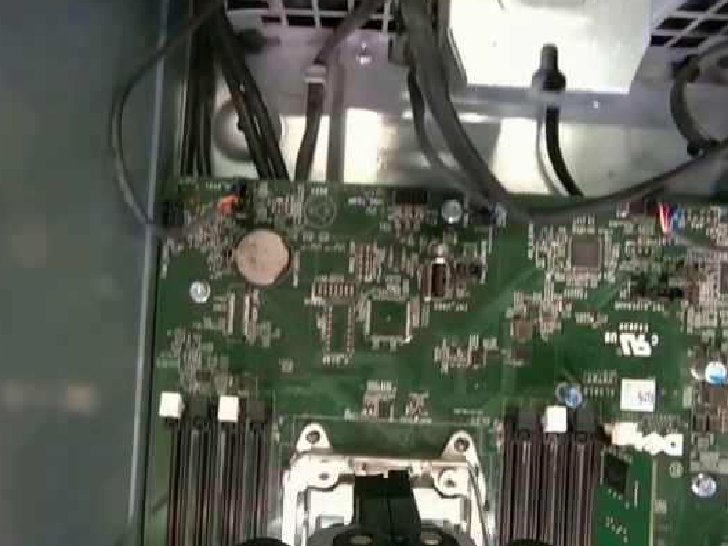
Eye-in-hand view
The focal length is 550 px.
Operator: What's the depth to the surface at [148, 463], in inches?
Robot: 8.0 inches.
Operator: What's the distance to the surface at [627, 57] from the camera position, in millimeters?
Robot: 130 millimeters.
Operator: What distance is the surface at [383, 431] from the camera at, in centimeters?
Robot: 20.7 centimeters.
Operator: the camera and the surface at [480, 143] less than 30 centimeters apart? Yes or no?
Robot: Yes.
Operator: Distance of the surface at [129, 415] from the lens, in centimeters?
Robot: 19.3 centimeters.
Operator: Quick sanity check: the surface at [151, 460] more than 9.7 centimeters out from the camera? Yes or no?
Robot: Yes.
